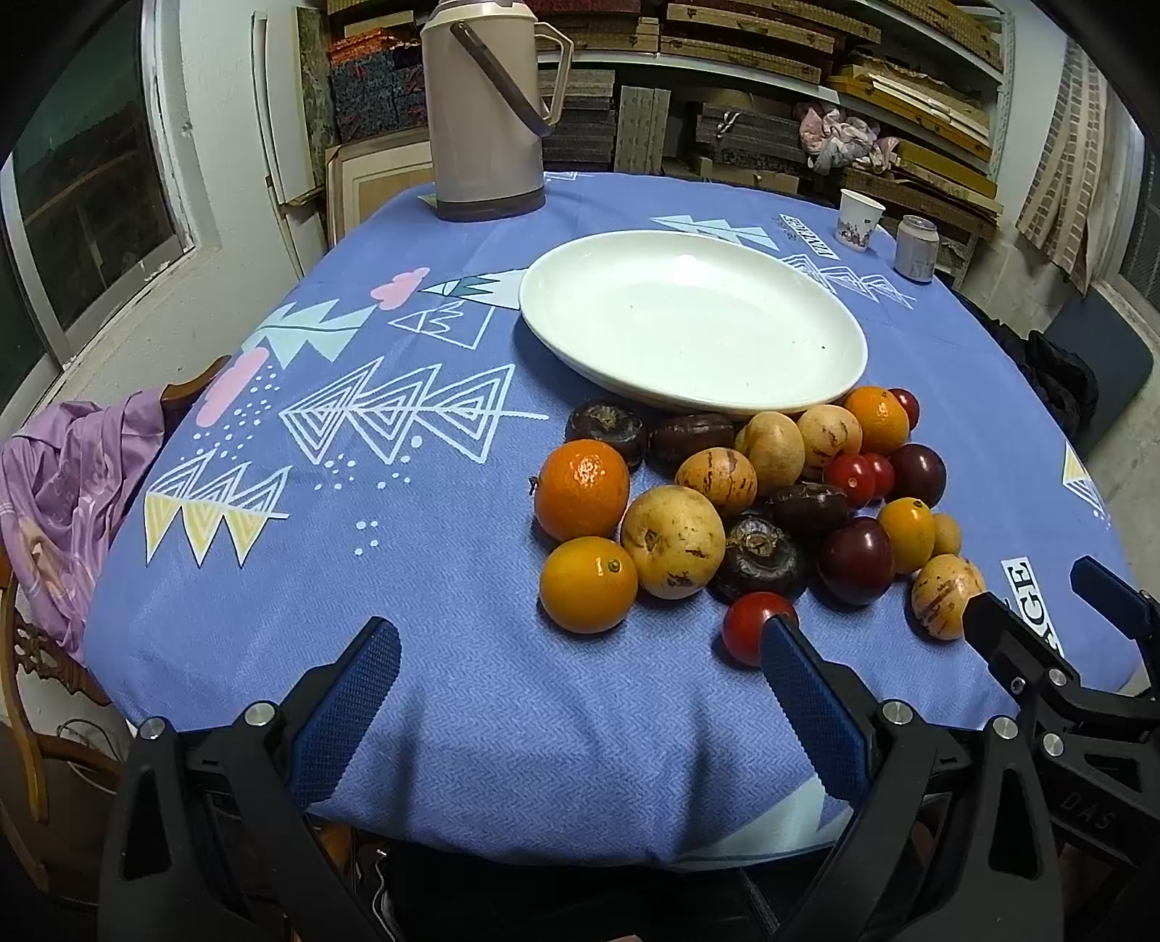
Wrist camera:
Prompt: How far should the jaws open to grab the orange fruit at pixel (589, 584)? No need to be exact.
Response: Around 37 mm

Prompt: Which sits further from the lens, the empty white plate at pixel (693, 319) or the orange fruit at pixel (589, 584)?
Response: The empty white plate

